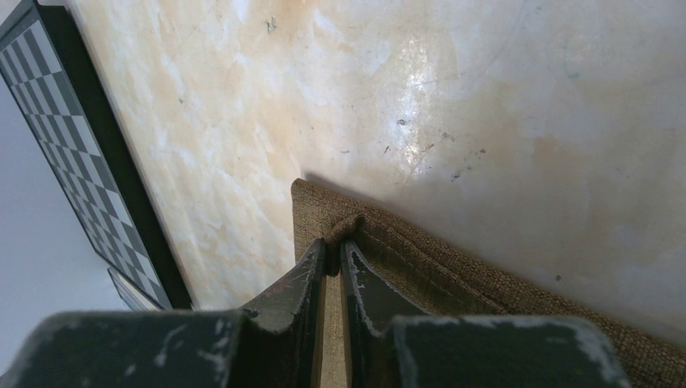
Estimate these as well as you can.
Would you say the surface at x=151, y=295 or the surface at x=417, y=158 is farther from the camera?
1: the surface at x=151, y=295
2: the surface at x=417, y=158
1
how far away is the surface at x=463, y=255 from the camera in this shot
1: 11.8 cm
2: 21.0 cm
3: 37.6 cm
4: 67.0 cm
1
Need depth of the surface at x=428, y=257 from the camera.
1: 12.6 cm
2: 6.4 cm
1
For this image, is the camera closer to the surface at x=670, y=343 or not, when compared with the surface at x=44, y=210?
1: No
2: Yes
2
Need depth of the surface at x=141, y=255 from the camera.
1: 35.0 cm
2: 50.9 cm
1
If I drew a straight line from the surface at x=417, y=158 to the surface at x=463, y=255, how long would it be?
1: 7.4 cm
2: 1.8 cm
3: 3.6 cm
3
